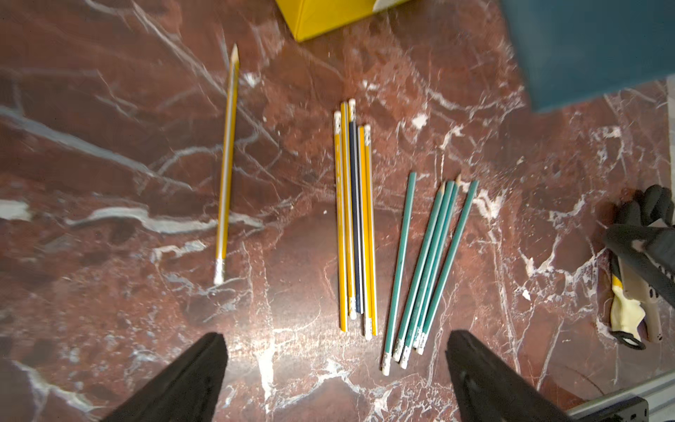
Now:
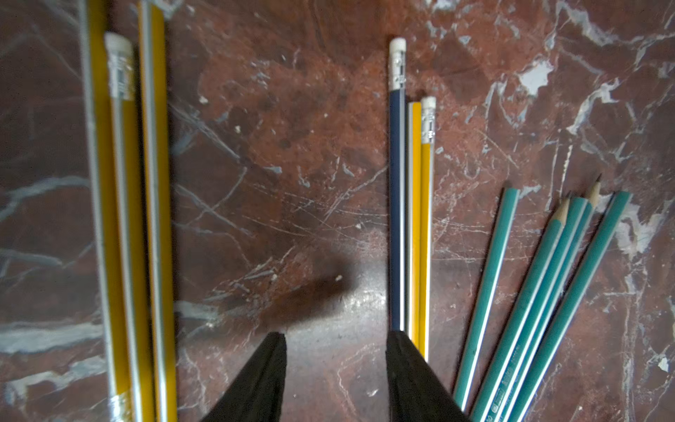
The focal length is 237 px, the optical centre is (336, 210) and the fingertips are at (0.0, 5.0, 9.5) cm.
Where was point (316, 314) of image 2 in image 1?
[312, 231]
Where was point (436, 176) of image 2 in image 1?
[374, 163]
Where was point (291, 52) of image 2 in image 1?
[304, 102]
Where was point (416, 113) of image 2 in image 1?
[361, 131]
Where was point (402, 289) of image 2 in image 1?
[358, 222]
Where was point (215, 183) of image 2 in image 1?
[267, 157]
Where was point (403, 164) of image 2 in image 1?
[356, 155]
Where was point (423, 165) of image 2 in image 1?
[366, 156]
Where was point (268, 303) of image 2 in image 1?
[288, 221]
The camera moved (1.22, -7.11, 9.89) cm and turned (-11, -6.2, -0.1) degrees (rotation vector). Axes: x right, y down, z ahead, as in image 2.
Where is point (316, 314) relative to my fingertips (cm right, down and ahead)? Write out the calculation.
In image 1: (312, 231)
Lens distortion: small
With the camera's turn undone = (312, 231) rotated by (11, 6.2, 0.1) degrees = (338, 185)
Shift in y = 185 - 314 = -129 px
Pixels from centre = 185 - 210 = -25 px
Depth = (focal length · move down - pixels from centre · move ahead) / shift = (237 · (-7.11) - (-25) · 9.89) / (-129) = (-1685.07 - (-247.25)) / (-129) = -1437.82 / (-129) = 11.1 cm
Right of the camera ≈ -0.9 cm
Down from the camera ≈ 4.6 cm
Offset = (right, down, depth) - fingertips = (-0.9, 4.6, 11.1) - (0.0, 5.0, 9.5) = (-0.9, -0.4, 1.6) cm
Between the fingers? no
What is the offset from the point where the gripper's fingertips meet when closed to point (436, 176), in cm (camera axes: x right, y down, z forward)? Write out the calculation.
In image 1: (374, 163)
Lens distortion: small, but non-square pixels can throw off triangulation
Depth by eye ≈ 11.9 cm
Right of the camera = (x - centre x) · depth / focal length = (436 - 336) · 11.9 / 237 = 5.0 cm
Down from the camera = (y - centre y) · depth / focal length = (176 - 210) · 11.9 / 237 = -1.7 cm
Offset = (right, down, depth) - fingertips = (5.0, -1.7, 11.9) - (0.0, 5.0, 9.5) = (5.0, -6.7, 2.4) cm
Between the fingers? no
